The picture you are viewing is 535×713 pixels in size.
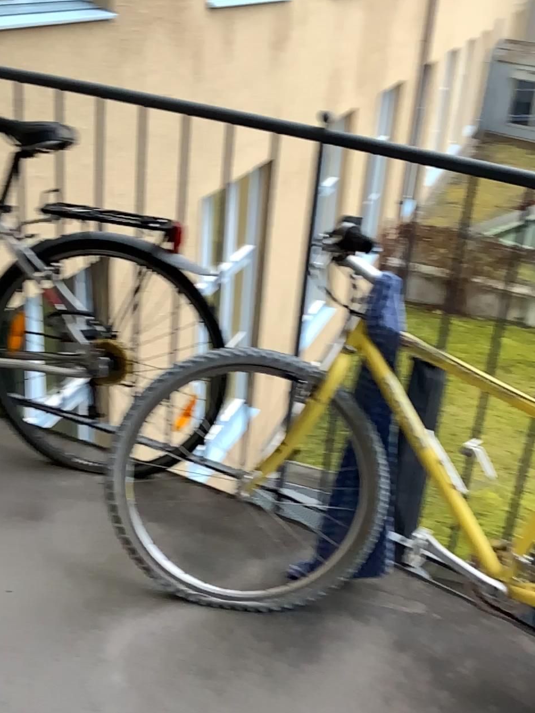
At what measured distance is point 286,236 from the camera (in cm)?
226

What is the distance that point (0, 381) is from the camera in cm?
278

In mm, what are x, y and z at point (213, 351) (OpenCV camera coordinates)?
(-122, -10, 2052)

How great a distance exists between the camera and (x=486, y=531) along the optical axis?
1.88 metres

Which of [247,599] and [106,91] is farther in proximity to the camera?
[106,91]

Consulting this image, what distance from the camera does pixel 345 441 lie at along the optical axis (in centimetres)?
206

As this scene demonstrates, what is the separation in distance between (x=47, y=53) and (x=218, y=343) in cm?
323

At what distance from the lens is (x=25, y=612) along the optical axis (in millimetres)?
2017

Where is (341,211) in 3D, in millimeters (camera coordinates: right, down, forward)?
(172, -336, 2112)

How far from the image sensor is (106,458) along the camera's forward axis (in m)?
2.11

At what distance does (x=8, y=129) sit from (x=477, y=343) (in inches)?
50.3

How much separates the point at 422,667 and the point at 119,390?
1.08 metres

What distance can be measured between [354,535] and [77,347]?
0.92m

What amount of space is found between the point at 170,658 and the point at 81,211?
1190mm

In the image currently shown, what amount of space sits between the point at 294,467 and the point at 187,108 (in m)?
0.91

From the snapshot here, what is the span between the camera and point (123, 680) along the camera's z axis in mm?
1847

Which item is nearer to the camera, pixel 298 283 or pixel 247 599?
pixel 247 599

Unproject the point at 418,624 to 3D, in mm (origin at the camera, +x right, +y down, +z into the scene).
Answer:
(349, 623, 2067)

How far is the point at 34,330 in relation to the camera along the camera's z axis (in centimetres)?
251

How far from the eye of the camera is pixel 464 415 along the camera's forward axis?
1866 millimetres
